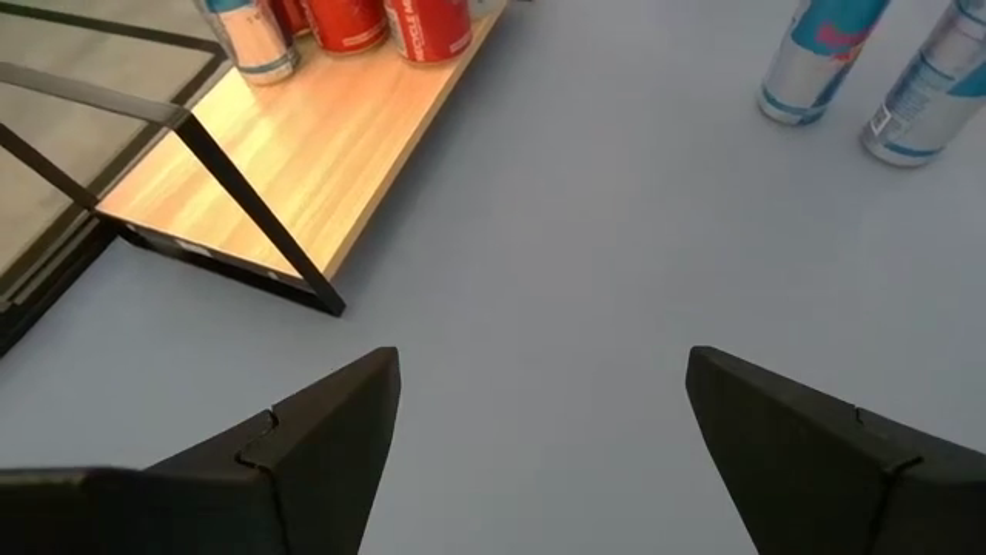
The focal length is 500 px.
Q: The gripper should point straight at the red soda can seen at (347, 22). How far must it move in each in-plane direction? (in millimetres) Roughly is fine. Say it as you would aloud.
A: Left by one hundred thirty-one millimetres, then up by one hundred sixteen millimetres.
Q: Distance the end effector must still advance to come level with the blue can seen at (834, 23)? (in millimetres) Roughly is fine. Say it as you would aloud.
A: Two hundred seventy-one millimetres.
Q: Along the approach direction, how far is the red soda can seen at (347, 22) past the fingertips? (in millimetres) Roughly is fine. Say it as you would aloud.
A: Three hundred forty-three millimetres.
Q: The blue can seen at (834, 23), left of the hand or right of it?
A: Right.
